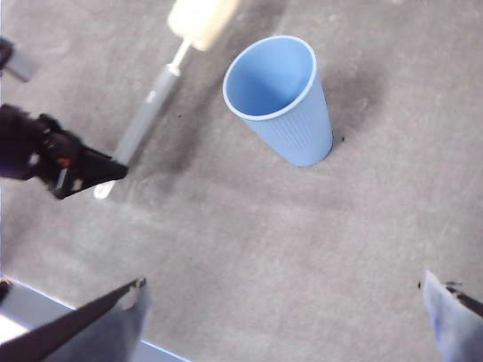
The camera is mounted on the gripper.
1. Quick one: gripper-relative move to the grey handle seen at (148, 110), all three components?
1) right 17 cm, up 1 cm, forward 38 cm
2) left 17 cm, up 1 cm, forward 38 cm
2) left 17 cm, up 1 cm, forward 38 cm
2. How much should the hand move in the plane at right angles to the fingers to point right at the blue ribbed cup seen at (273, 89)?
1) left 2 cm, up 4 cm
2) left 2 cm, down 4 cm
1) left 2 cm, up 4 cm
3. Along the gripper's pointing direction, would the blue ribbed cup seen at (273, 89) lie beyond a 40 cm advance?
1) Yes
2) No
2) No
